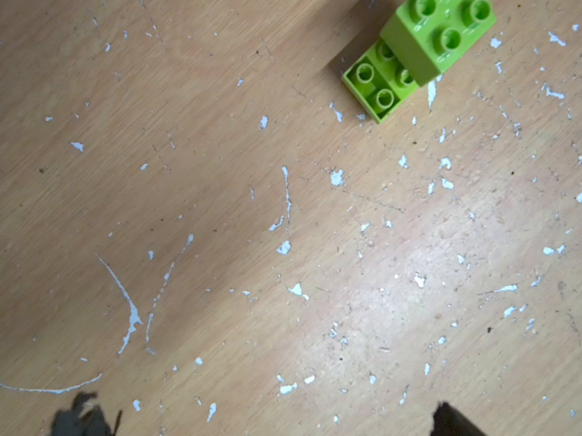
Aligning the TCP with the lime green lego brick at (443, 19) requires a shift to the right.
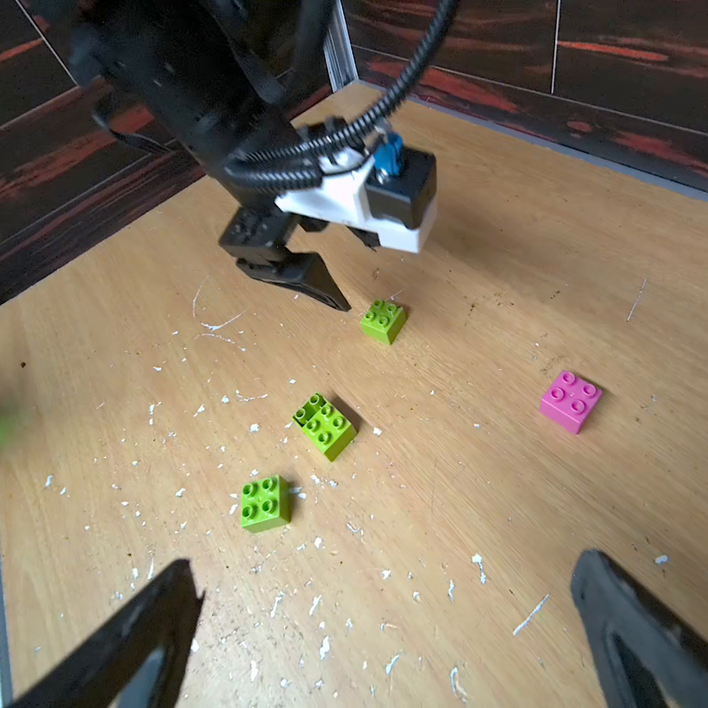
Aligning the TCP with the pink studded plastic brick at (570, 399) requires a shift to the right.
